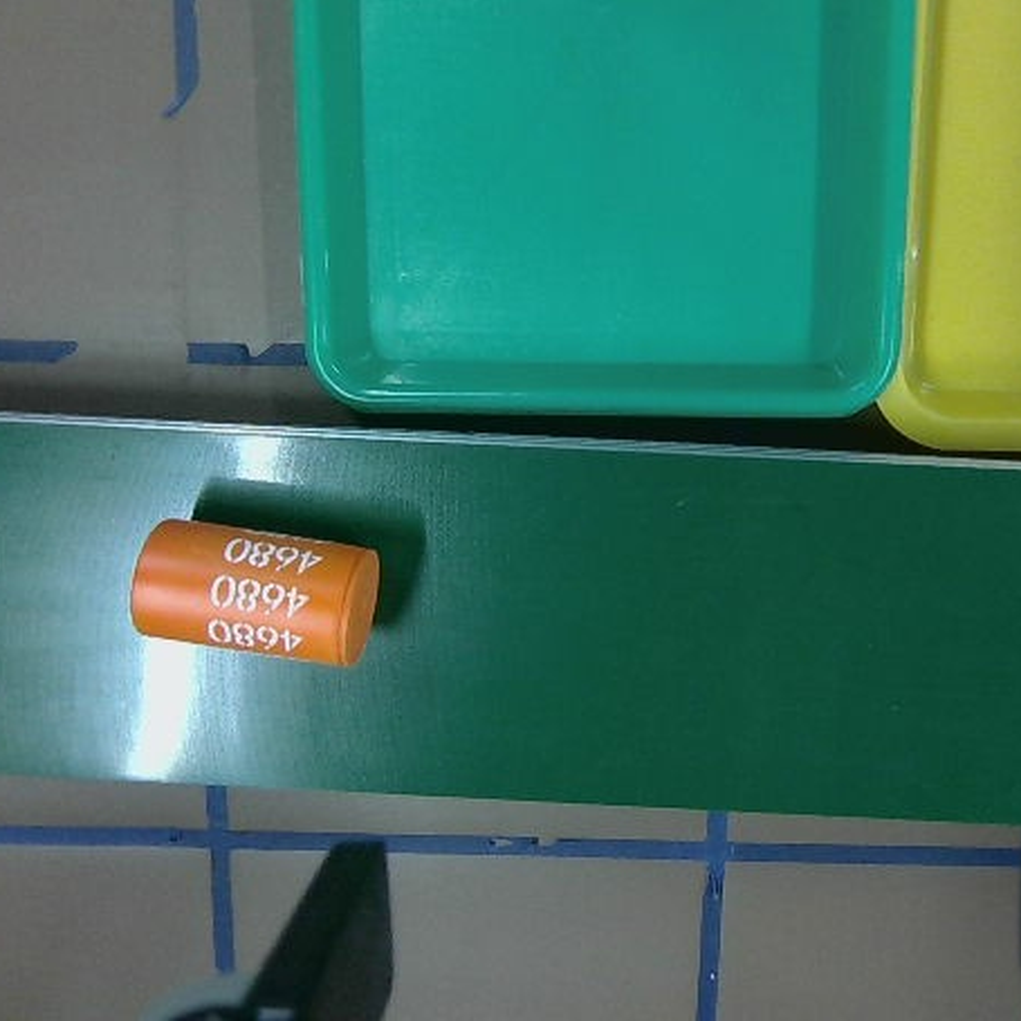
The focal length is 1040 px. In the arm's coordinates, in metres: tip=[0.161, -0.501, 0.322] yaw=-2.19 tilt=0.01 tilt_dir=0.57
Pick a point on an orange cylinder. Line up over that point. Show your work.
Orange cylinder: at (216, 584)
Spot straight below the gripper: (661, 559)
Offset right in the image ≈ -0.167 m
Offset up in the image ≈ -0.001 m
Image right, in the arm's axes = (cos(yaw), sin(yaw)) = (cos(-2.19), sin(-2.19)) = (-0.580, -0.814)
Image up, in the arm's axes = (-sin(yaw), cos(yaw)) = (0.814, -0.580)
Move = offset right · image right + offset up · image up = -0.167 · (-0.580, -0.814) + (-0.001) · (0.814, -0.580) = (0.096, 0.137) m
Target = tip + move = (0.161, -0.501) + (0.096, 0.137) = (0.257, -0.364) m
Length of the move = √(0.096² + 0.137²) = 0.167 m
Lined up to begin with (within 0.02 m)? 0.167 ≥ 0.02, so no
